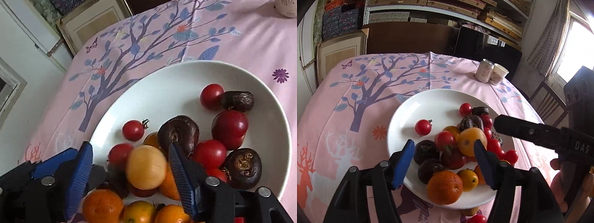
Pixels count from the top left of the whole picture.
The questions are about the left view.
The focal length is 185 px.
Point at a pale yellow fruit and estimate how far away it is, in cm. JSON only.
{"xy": [146, 171], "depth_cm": 15.2}
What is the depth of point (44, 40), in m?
1.350
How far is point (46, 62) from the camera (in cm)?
136.8
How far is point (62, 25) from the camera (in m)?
1.365
